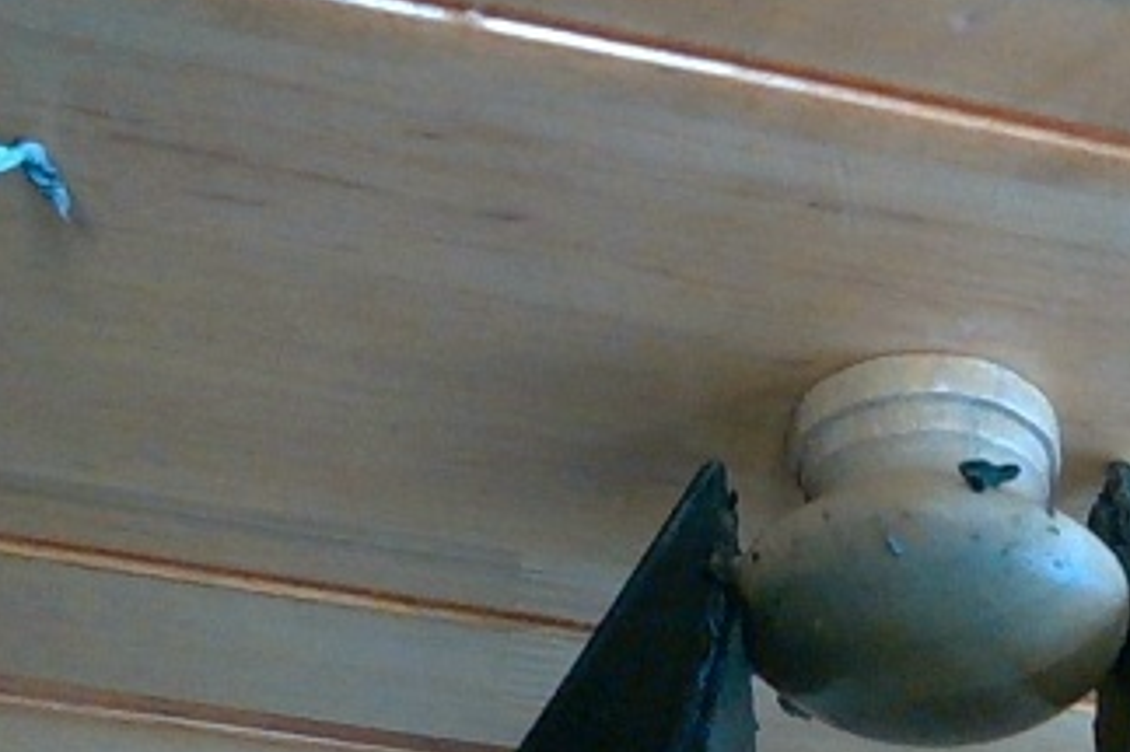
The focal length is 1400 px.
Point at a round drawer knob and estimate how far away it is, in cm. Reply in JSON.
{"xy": [932, 610], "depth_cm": 7.9}
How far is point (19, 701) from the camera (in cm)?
14.3
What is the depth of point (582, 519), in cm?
10.9
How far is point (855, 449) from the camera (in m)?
0.089
